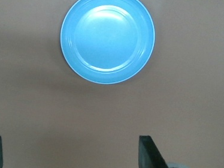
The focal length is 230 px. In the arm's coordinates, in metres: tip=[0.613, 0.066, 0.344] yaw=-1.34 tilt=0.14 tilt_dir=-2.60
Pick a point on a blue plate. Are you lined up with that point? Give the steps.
Blue plate: pixel (72, 35)
Going straight down, the gripper lands at: (73, 47)
Offset right in the picture: about -0.002 m
Offset up in the picture: about 0.025 m
Picture right, in the arm's axes = (cos(yaw), sin(yaw)) = (cos(-1.34), sin(-1.34)) = (0.229, -0.973)
Picture up, in the arm's axes = (-sin(yaw), cos(yaw)) = (0.973, 0.229)
Move = offset right * picture right + offset up * picture up = -0.002 * (0.229, -0.973) + 0.025 * (0.973, 0.229) = (0.024, 0.008) m
New position = tip + move = (0.613, 0.066) + (0.024, 0.008) = (0.637, 0.074) m
Length of the move = sqrt(0.024^2 + 0.008^2) = 0.025 m
Lined up (within 0.02 m)? 0.025 >= 0.02, so no
